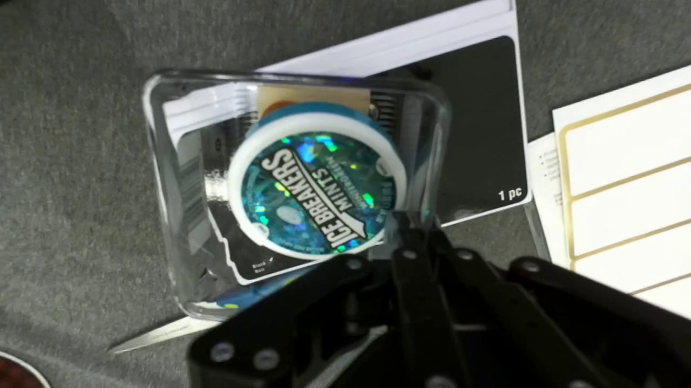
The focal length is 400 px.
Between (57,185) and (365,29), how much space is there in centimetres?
20.0

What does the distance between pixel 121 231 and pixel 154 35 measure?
4.82 inches

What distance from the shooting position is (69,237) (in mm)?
247

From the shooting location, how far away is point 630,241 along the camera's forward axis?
29.2cm

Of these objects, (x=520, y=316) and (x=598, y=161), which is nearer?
(x=520, y=316)

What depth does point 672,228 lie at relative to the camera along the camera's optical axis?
292 mm

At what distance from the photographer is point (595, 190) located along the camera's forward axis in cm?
27.1

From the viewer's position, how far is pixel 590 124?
25.1cm

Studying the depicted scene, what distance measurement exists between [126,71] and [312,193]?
131 millimetres

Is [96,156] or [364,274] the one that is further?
[96,156]

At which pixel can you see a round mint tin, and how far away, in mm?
(316,189), 166 mm

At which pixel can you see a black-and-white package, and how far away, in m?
[480, 118], 0.238 m

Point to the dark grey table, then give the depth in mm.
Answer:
[70, 162], 229 mm

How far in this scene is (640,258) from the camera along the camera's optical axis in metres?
0.299

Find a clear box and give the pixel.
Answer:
(171,226)

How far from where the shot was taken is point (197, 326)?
28.2 centimetres

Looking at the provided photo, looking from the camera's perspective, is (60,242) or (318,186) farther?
(60,242)

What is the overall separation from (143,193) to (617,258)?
0.334 metres

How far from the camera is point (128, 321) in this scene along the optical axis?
0.276 meters

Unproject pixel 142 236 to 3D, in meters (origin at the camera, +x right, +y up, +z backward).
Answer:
(-0.130, -0.026, -0.252)

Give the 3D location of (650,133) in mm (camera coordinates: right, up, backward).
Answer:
(198, 41, -259)
